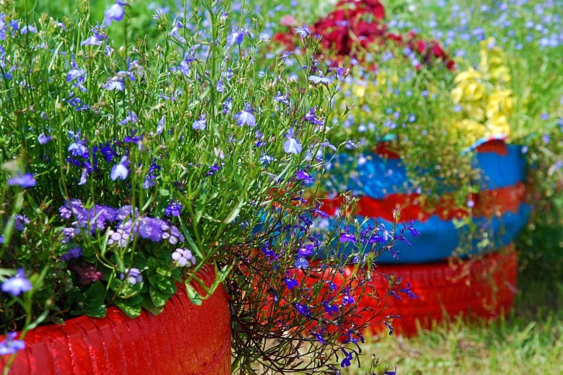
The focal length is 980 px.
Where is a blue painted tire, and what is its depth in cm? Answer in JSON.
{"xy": [435, 226], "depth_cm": 243.8}
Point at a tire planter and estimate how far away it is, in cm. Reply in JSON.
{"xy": [436, 292], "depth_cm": 246.4}
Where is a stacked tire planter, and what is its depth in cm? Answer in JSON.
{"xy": [443, 239], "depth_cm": 245.8}
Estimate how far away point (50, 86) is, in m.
1.577
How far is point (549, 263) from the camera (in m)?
2.954
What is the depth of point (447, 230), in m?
2.448
